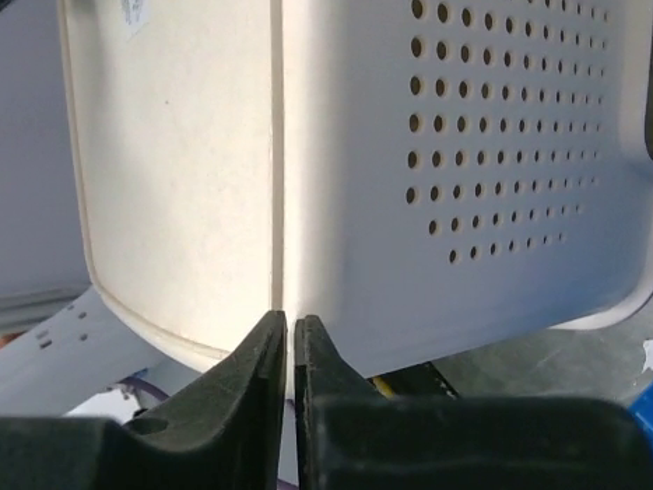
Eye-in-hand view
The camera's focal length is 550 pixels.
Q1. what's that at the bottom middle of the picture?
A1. it's a pair of dark gripper fingers.

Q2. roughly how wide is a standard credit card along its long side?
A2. about 8.6 cm

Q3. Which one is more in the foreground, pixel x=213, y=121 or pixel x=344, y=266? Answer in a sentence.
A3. In this photo, of pixel x=213, y=121 and pixel x=344, y=266, the one closer to the camera is pixel x=344, y=266.

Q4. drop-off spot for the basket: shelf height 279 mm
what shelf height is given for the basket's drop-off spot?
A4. 279 mm

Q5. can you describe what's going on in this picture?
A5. a close-up view past two dark gripper fingers shows a big pale plastic piece with rows of small round holes on one side. a grey floor shows at the lower right, with a bit of something bright blue at the edge. other pale surfaces are visible on the left.

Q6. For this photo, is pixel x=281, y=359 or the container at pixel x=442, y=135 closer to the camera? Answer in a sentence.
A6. Between pixel x=281, y=359 and the container at pixel x=442, y=135, the one closer to the camera is pixel x=281, y=359.

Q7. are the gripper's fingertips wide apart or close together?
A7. they're close together, with just a narrow gap between the tips.

